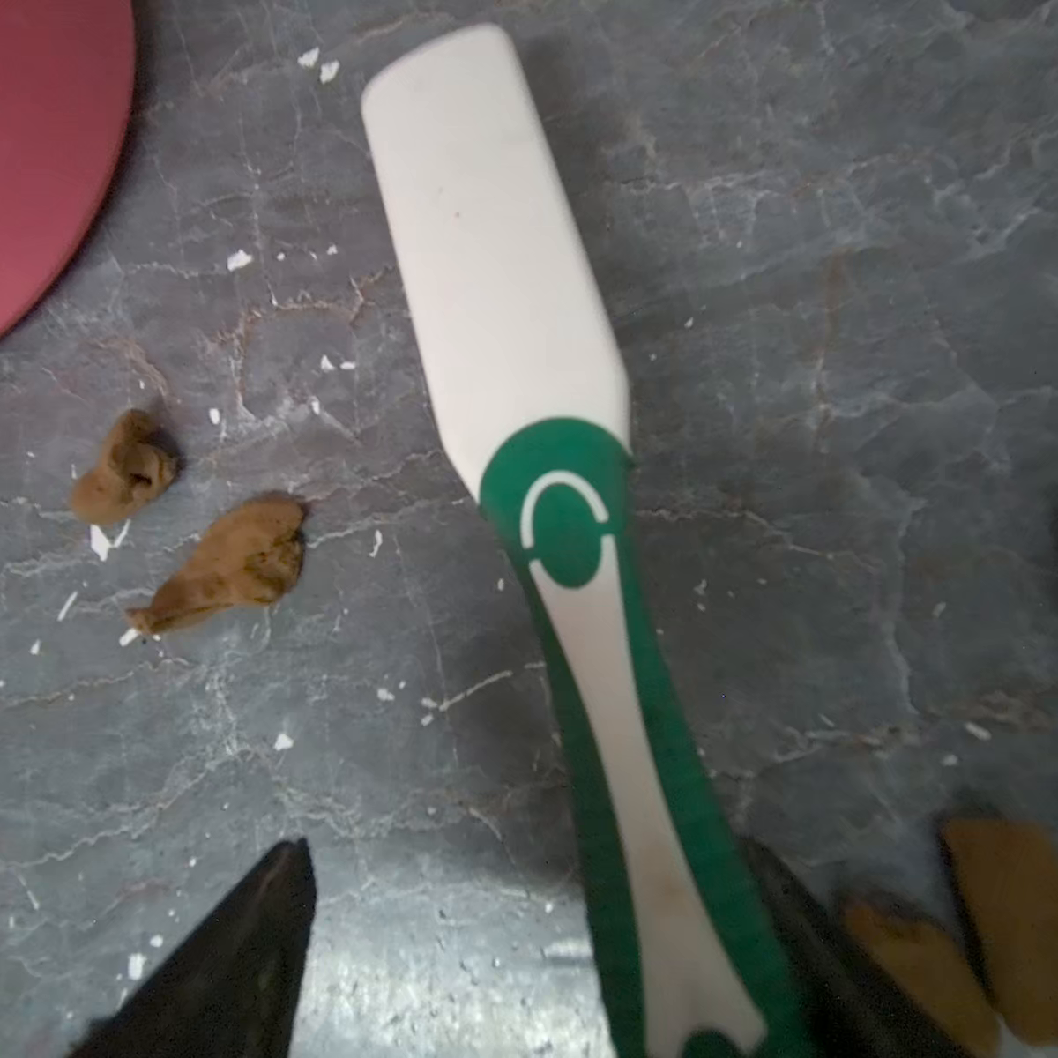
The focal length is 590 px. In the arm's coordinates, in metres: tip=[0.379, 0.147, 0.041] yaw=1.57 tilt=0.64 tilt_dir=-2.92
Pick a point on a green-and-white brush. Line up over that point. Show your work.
Green-and-white brush: pixel (516, 301)
Going straight down, the gripper lands at: (554, 809)
Offset right in the picture: about -0.003 m
Offset up in the picture: about 0.093 m
Picture right, in the arm's axes = (cos(yaw), sin(yaw)) = (cos(1.57), sin(1.57)) = (0.001, 1.000)
Picture up, in the arm's axes = (-sin(yaw), cos(yaw)) = (-1.000, 0.001)
Move = offset right * picture right + offset up * picture up = -0.003 * (0.001, 1.000) + 0.093 * (-1.000, 0.001) = (-0.093, -0.003) m
New position = tip + move = (0.379, 0.147) + (-0.093, -0.003) = (0.286, 0.144) m
Length of the move = sqrt((-0.093)^2 + (-0.003)^2) = 0.093 m
Lined up before moving (within 0.02 m)? 0.093 >= 0.02, so no
